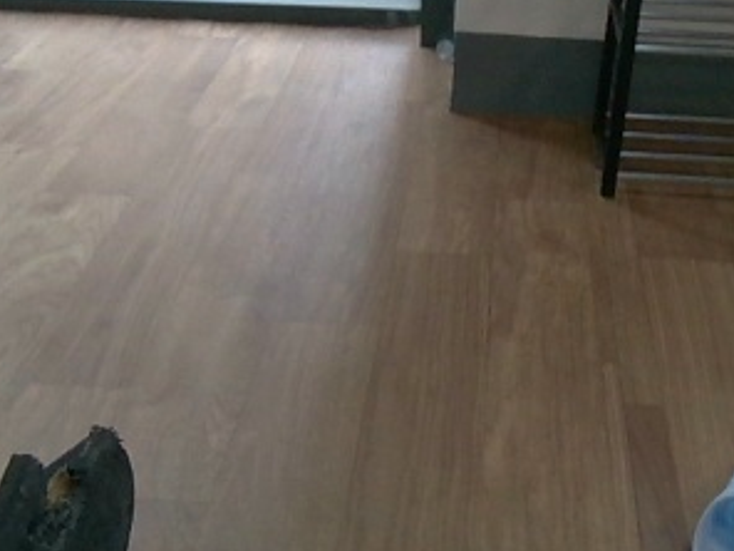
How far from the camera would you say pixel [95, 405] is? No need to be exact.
86 centimetres

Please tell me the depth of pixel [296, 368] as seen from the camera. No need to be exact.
89 centimetres

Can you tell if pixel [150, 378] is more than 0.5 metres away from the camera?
yes

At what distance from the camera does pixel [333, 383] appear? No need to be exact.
87 centimetres

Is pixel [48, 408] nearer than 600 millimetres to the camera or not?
no

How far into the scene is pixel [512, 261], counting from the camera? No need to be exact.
102 centimetres

